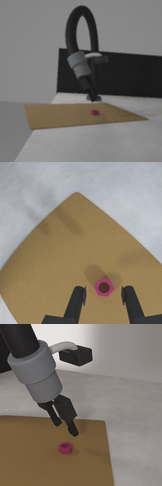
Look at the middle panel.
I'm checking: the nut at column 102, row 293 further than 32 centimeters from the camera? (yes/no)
No
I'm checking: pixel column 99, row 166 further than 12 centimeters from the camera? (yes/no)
Yes
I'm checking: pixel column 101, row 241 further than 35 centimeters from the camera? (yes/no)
No
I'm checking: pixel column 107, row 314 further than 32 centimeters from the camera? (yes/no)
No
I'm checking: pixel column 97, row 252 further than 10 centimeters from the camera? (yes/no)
Yes
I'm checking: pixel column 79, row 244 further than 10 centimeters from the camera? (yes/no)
Yes
